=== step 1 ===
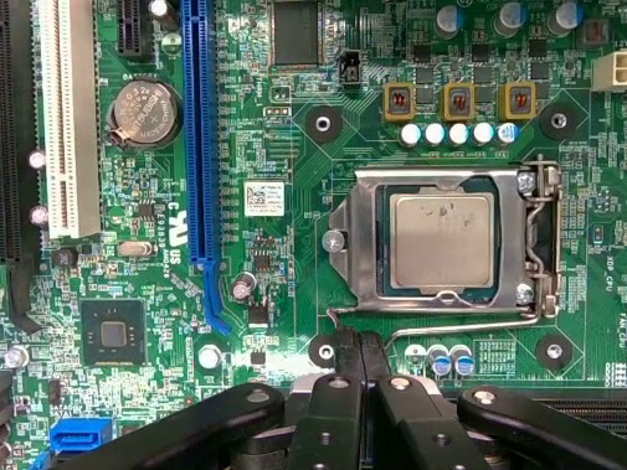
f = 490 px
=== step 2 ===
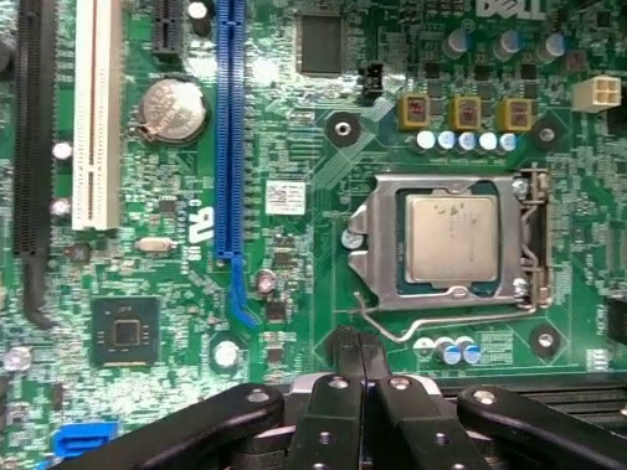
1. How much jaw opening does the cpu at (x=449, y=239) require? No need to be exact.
3 cm.
